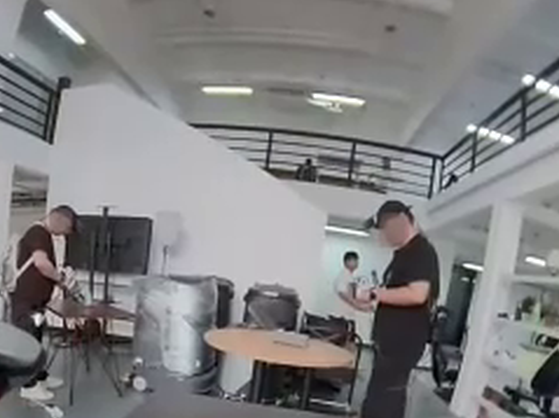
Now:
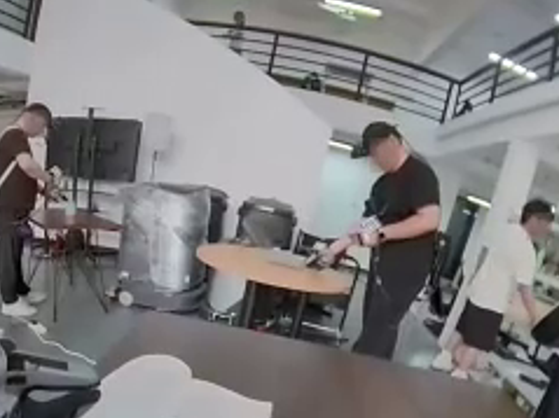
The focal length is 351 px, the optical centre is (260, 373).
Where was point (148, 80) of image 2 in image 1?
[157, 180]
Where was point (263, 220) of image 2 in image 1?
[267, 305]
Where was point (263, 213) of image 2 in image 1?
[267, 298]
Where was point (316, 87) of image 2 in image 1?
[310, 177]
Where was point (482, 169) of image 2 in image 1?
[472, 236]
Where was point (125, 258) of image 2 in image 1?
[138, 345]
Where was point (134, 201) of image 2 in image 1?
[146, 292]
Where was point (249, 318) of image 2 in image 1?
[257, 397]
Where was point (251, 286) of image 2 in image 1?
[258, 365]
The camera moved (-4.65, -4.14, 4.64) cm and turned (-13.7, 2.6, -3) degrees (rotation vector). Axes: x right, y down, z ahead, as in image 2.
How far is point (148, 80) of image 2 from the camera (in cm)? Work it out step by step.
Match in image 1: (157, 180)
Lens distortion: too large to triangulate
Estimated depth ≈ 330.6 cm
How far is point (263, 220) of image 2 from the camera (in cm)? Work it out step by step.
Match in image 1: (267, 305)
Lens distortion: too large to triangulate
Estimated depth ≈ 316.8 cm
